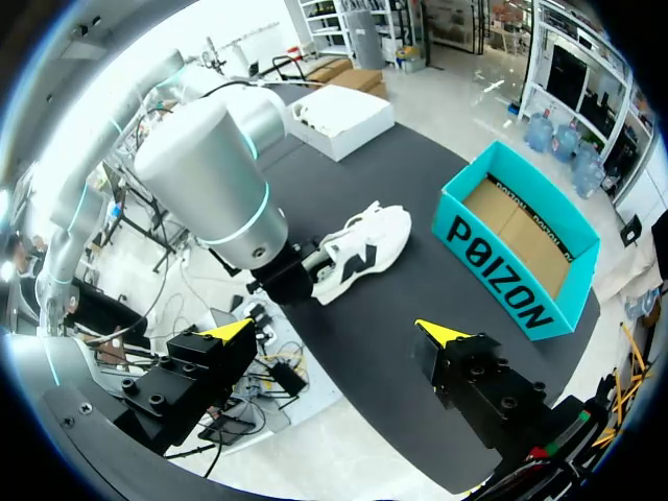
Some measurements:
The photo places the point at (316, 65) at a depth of 2.296 metres.
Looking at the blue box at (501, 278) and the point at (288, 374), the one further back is the point at (288, 374).
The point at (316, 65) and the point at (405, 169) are 2.858 metres apart.
